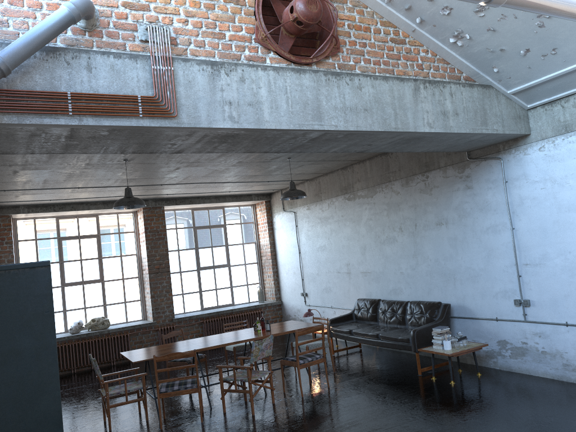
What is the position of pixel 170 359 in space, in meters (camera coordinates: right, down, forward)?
(-1.60, 1.94, 6.77)

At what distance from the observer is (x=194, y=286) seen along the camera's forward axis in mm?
13804

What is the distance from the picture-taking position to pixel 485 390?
6.77 m

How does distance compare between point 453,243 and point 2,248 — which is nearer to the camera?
point 453,243

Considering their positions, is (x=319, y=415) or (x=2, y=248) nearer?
(x=319, y=415)

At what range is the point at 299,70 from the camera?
5.30 m

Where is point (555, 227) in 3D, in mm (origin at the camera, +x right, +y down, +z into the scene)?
(3628, 156, 6767)

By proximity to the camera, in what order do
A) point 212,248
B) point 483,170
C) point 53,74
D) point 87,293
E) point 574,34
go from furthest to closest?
point 212,248 > point 87,293 > point 483,170 > point 574,34 > point 53,74

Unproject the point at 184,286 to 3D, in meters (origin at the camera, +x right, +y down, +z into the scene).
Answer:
(-2.84, 1.92, 13.67)

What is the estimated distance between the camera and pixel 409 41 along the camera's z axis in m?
6.25

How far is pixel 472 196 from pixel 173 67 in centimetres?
532

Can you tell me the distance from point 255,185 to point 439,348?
638 cm

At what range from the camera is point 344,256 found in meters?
11.2

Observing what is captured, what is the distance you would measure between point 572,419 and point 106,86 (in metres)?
5.86

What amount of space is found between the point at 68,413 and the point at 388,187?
685 cm

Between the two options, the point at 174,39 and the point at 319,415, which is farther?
the point at 319,415

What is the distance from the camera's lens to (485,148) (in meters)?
7.69

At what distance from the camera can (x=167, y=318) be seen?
1259 cm

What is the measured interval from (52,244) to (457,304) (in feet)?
31.2

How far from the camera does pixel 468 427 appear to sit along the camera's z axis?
5568 millimetres

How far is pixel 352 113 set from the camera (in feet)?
18.3

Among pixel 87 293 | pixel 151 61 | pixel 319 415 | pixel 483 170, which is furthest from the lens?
pixel 87 293

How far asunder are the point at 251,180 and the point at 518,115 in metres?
6.07
